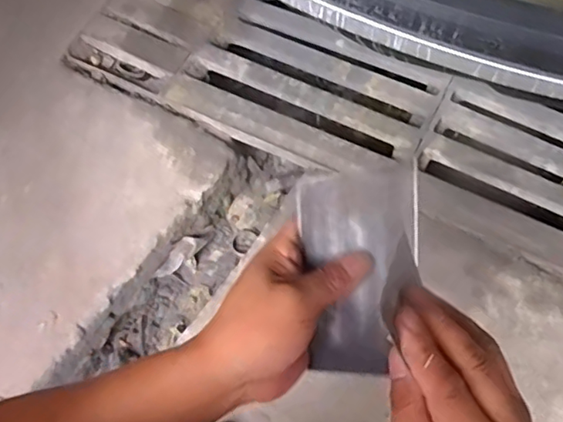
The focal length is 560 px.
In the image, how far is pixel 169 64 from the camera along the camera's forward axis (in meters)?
1.859

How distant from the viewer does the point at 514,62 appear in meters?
1.063

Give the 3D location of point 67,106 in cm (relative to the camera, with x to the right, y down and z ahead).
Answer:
(-68.1, -33.2, 177.3)

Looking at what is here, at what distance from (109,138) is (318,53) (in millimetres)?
736

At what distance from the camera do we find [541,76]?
107.3 cm

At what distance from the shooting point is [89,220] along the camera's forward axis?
1595mm

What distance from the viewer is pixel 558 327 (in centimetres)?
144.1

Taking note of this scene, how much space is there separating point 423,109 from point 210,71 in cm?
70.4

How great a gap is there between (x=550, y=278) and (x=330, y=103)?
80.9cm

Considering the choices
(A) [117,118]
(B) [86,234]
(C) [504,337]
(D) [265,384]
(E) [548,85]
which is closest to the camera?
(D) [265,384]

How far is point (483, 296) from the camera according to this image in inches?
57.51

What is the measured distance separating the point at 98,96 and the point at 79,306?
2.284ft

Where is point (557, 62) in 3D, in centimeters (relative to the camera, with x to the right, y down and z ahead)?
(51.2, -27.5, 103.4)

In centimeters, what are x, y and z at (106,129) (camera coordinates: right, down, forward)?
(-54.3, -25.3, 173.3)

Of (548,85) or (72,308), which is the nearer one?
(548,85)

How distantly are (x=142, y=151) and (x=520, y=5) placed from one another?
111.6cm

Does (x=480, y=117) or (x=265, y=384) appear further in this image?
(x=480, y=117)

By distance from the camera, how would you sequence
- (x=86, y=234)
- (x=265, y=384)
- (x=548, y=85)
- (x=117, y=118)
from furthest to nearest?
(x=117, y=118)
(x=86, y=234)
(x=548, y=85)
(x=265, y=384)

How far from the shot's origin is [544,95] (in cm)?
112.2

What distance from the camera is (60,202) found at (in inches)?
64.22

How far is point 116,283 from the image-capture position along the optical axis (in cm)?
153.7

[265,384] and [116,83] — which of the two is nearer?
[265,384]

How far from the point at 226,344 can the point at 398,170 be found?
4.616ft
